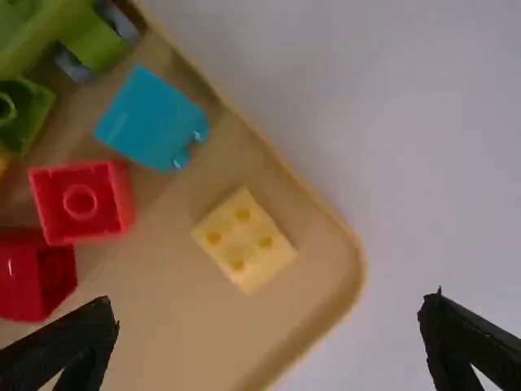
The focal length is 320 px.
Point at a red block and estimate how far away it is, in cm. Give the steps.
Location: (80, 204)
Edge pixels: (76, 164), (91, 238)
Size in the image = √((91 − 76)² + (238 − 164)²) = 76 px
True size ≈ 3.1 cm
Depth = focal length × true size ÷ size in the image = 320 × 3.1 ÷ 76 = 13.1 cm
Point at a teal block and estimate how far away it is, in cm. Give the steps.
Location: (151, 119)
Edge pixels: (131, 159), (177, 90)
Size in the image = √((177 − 131)² + (159 − 90)²) = 83 px
True size ≈ 3.3 cm
Depth = focal length × true size ÷ size in the image = 320 × 3.3 ÷ 83 = 12.7 cm
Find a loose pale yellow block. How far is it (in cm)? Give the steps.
Location: (244, 240)
Edge pixels: (217, 265), (272, 219)
Size in the image = √((272 − 217)² + (265 − 219)²) = 72 px
True size ≈ 3.3 cm
Depth = focal length × true size ÷ size in the image = 320 × 3.3 ÷ 72 = 14.7 cm
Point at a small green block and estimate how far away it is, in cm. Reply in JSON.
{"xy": [24, 122], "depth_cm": 13.3}
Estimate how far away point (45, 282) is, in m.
0.133
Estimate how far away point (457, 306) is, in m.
0.081
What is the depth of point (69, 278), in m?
0.151
